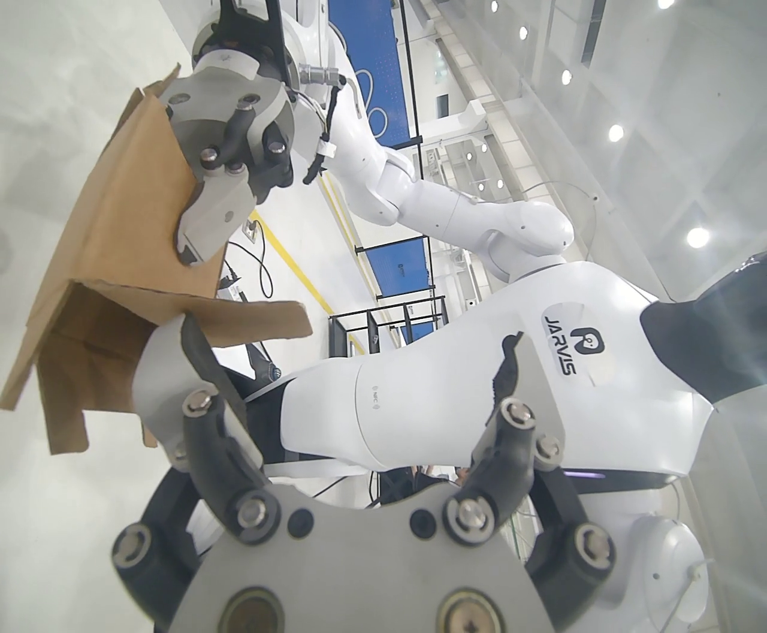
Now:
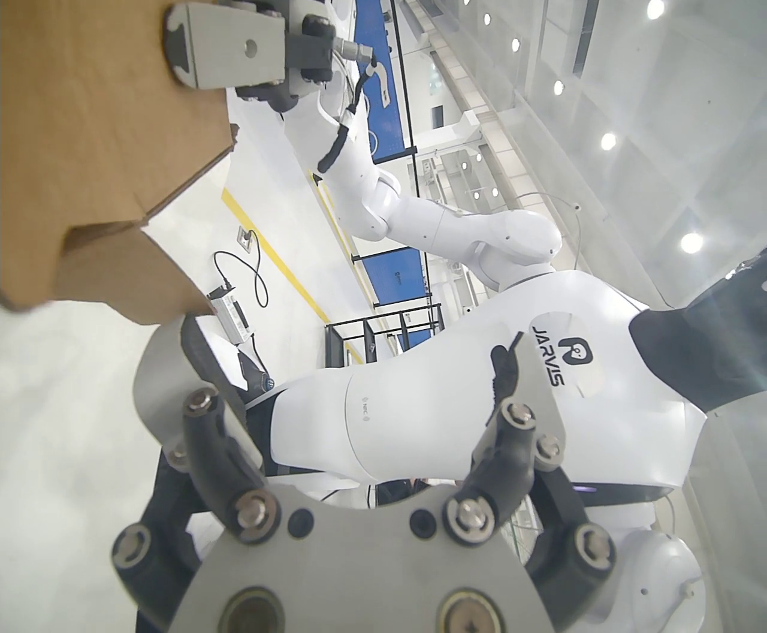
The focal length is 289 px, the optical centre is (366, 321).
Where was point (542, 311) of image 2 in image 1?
[554, 301]
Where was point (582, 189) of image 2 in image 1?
[589, 181]
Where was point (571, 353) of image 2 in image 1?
[583, 343]
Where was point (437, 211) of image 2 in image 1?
[452, 197]
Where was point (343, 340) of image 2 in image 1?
[346, 332]
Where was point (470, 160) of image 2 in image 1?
[475, 151]
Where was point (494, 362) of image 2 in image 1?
[505, 352]
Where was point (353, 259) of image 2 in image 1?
[357, 250]
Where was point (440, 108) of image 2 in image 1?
[445, 97]
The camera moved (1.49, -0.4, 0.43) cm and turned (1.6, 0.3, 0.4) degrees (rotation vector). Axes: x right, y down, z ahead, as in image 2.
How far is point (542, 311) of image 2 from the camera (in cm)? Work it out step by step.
Match in image 1: (554, 301)
Lens distortion: small
Without the rotation = (554, 301) rotated by (-1.6, -0.3, -0.4) degrees = (551, 308)
Shift in x = 551 - 542 = 9 px, too small to triangulate
Depth by eye ~ 34.4 cm
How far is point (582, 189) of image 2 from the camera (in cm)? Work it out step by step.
Match in image 1: (589, 181)
Lens distortion: too large to triangulate
Depth by eye ~ 381.4 cm
